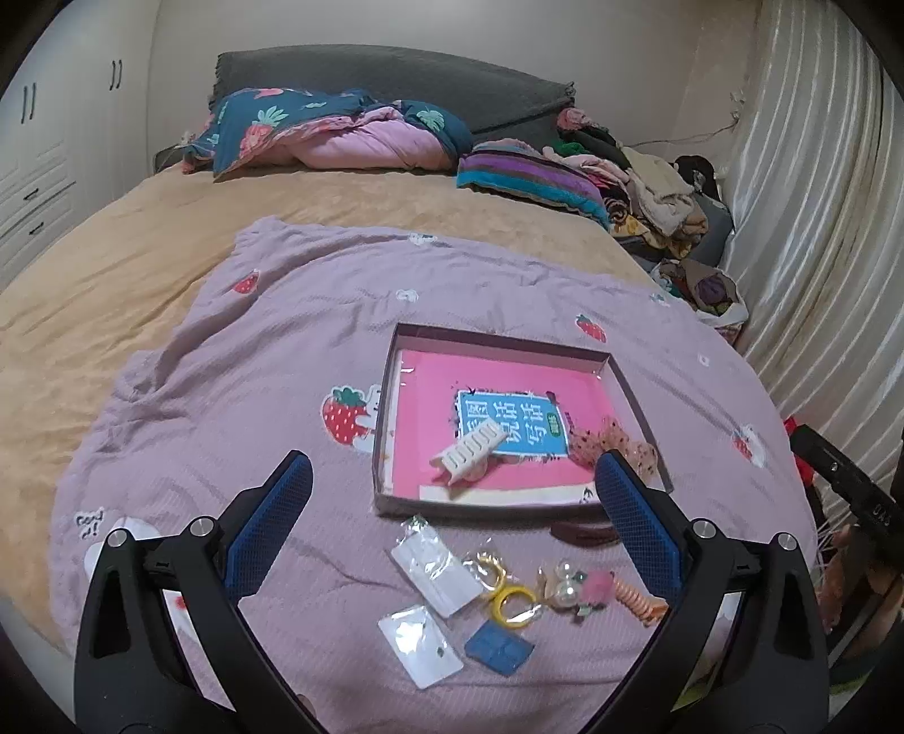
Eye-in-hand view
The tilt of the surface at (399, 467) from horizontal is 3°.
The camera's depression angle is 43°.
